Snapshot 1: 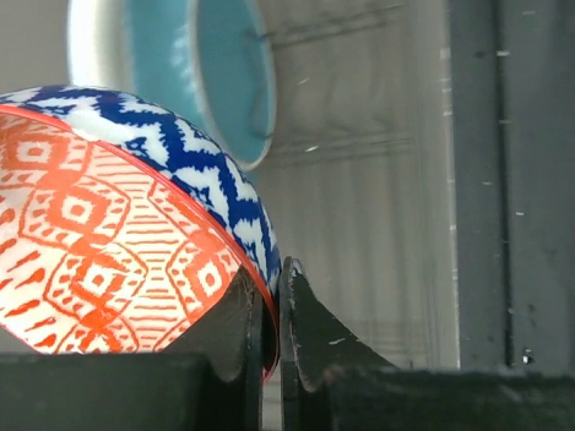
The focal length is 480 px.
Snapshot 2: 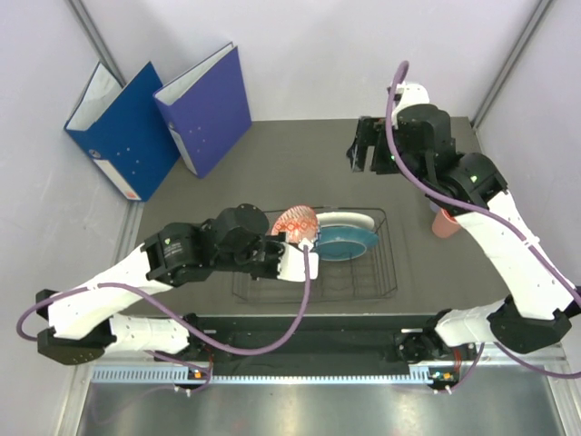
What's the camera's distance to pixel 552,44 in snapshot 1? 35.9 centimetres or so.
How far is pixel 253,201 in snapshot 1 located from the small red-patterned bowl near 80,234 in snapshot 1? About 8.6 centimetres apart.
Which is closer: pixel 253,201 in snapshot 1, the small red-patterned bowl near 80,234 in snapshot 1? Pixel 253,201 in snapshot 1, it seems.
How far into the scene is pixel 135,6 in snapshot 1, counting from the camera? Close to 25.1 centimetres.
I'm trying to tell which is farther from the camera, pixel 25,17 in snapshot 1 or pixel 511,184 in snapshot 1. I think pixel 25,17 in snapshot 1.
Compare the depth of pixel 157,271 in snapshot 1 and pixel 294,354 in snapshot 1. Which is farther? Farther: pixel 157,271 in snapshot 1
